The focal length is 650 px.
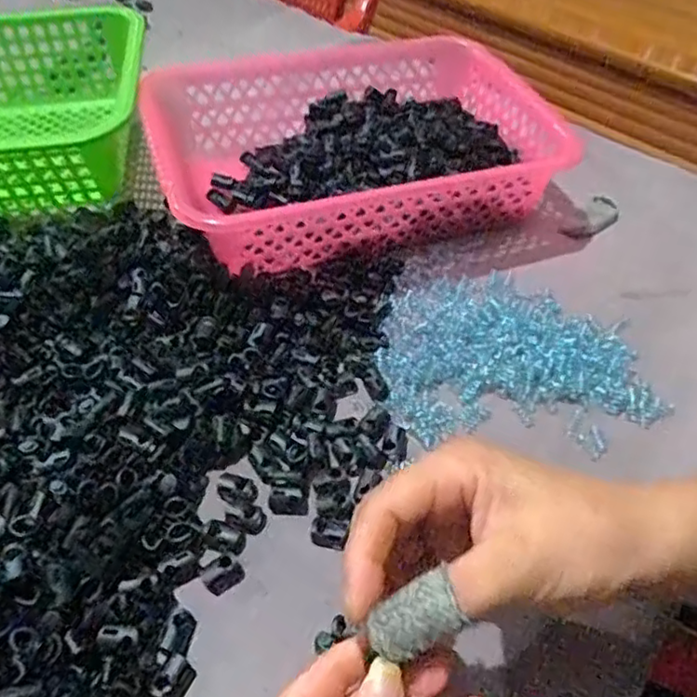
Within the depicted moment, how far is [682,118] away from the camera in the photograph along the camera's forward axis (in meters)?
1.223

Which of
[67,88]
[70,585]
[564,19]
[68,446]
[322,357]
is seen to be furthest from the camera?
[564,19]

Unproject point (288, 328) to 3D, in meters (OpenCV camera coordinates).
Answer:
(-0.041, -0.013, 0.437)

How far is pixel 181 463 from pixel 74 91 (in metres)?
0.457

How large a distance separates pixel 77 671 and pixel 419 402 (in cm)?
23.1

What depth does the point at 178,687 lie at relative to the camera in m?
0.300

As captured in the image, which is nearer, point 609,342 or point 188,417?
point 188,417

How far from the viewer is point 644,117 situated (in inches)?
50.39

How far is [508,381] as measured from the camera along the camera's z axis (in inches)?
16.46

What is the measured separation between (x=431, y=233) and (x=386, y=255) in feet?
0.134

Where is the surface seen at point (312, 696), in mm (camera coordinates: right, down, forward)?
(-14, 130, 243)

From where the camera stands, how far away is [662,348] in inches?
17.70

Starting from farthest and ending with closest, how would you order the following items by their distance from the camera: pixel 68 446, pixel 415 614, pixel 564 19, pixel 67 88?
1. pixel 564 19
2. pixel 67 88
3. pixel 68 446
4. pixel 415 614

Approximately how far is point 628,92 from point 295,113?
96.7 cm

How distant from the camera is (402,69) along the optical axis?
0.596 m

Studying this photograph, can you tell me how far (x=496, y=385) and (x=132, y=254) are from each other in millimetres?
264

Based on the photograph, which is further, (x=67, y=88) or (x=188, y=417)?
(x=67, y=88)

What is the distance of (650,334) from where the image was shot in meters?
0.459

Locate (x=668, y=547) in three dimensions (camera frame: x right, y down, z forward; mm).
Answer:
(124, 77, 251)

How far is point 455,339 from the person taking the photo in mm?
440

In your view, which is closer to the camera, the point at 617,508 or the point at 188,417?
the point at 617,508

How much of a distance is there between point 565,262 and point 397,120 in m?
0.186

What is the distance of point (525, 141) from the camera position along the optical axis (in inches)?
20.77
